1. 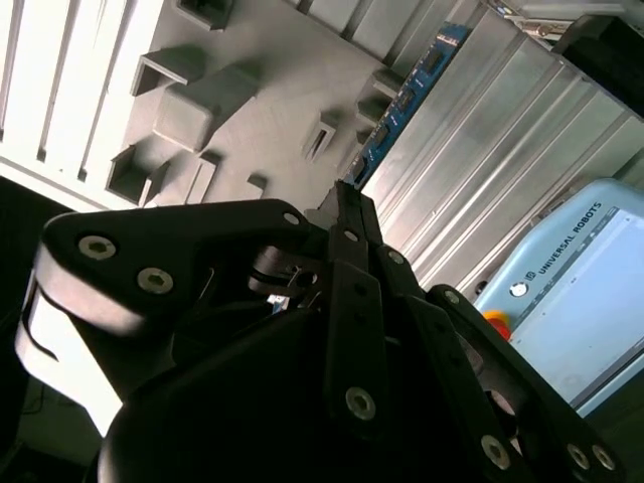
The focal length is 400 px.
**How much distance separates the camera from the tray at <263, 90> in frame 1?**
From the lens, the tray at <263, 90> in frame 1 is about 334 millimetres away.

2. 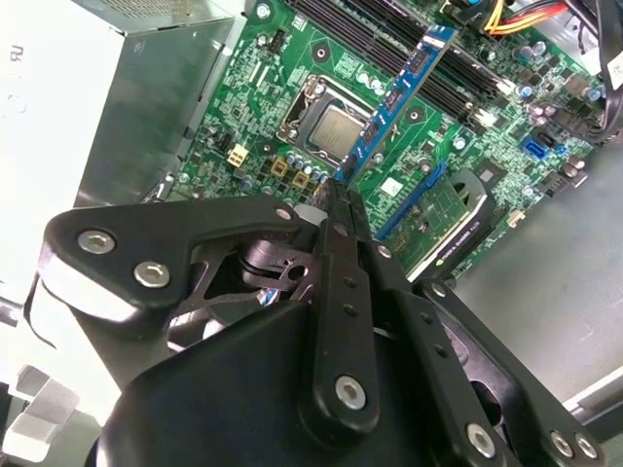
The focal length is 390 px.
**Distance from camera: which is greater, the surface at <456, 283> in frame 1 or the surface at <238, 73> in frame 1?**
Of the surface at <456, 283> in frame 1 and the surface at <238, 73> in frame 1, the one farther from the camera is the surface at <456, 283> in frame 1.

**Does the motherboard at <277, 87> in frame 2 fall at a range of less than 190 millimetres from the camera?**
No

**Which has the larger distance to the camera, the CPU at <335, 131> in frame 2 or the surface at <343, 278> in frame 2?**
Comparing the surface at <343, 278> in frame 2 and the CPU at <335, 131> in frame 2, the more distant object is the CPU at <335, 131> in frame 2.

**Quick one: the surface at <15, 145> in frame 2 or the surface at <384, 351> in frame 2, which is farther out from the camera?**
Depth comparison of the surface at <384, 351> in frame 2 and the surface at <15, 145> in frame 2: the farther is the surface at <15, 145> in frame 2.

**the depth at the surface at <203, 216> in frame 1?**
From the lens, the surface at <203, 216> in frame 1 is about 98 millimetres away.

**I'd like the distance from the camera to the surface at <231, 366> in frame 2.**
Looking through the camera, the surface at <231, 366> in frame 2 is about 68 millimetres away.

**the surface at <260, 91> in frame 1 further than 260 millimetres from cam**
Yes

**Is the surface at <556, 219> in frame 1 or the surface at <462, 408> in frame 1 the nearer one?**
Weighing the surface at <556, 219> in frame 1 against the surface at <462, 408> in frame 1 for camera distance, the nearer is the surface at <462, 408> in frame 1.

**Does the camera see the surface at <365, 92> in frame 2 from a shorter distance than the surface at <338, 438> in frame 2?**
No

